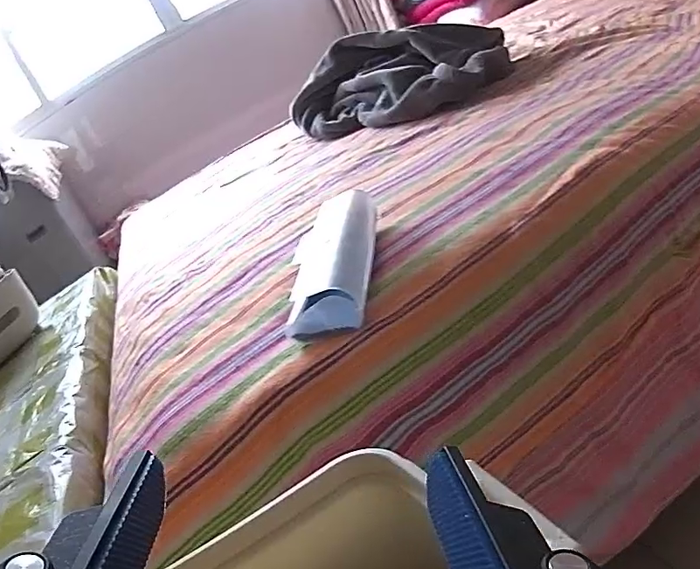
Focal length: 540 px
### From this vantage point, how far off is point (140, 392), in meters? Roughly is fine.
Its depth is about 0.42m.

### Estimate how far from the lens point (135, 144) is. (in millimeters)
It's roughly 2519mm from the lens.

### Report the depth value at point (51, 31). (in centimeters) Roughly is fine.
Roughly 221cm.

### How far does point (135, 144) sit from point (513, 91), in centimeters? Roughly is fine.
229cm or so.

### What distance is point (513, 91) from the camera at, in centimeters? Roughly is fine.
I'd say 70cm.

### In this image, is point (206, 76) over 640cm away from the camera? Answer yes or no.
No.

